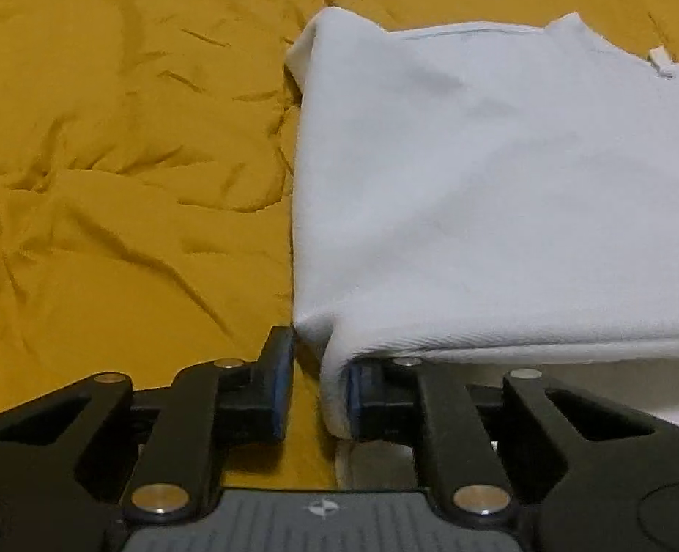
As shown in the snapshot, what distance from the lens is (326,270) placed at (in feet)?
0.52

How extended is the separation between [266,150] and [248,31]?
10.0cm

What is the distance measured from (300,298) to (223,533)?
9.8cm

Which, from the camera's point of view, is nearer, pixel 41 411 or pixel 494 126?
pixel 41 411

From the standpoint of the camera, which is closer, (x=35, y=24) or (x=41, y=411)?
(x=41, y=411)

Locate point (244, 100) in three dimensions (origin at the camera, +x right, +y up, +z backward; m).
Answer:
(-0.043, 0.079, -0.234)

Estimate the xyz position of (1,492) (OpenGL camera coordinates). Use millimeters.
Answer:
(-44, -30, -58)

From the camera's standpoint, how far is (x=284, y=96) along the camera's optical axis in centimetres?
23.8

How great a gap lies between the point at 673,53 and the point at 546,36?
0.15m

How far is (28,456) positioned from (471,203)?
0.15m

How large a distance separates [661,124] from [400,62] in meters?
0.15

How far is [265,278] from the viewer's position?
17.2cm

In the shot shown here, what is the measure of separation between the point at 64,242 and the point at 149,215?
0.105 feet

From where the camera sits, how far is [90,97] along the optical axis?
0.22 meters

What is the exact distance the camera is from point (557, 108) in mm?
235

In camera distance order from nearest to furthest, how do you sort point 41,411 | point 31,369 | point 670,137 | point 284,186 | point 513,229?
point 41,411 → point 31,369 → point 513,229 → point 284,186 → point 670,137

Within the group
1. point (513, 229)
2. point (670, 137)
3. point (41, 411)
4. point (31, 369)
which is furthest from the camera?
point (670, 137)

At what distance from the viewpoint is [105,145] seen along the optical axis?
0.661ft

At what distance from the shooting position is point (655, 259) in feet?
0.57

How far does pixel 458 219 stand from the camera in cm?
17.2

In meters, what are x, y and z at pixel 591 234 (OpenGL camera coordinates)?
(0.089, 0.013, -0.178)

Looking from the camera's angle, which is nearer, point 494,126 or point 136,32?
point 494,126

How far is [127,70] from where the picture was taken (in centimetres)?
23.6
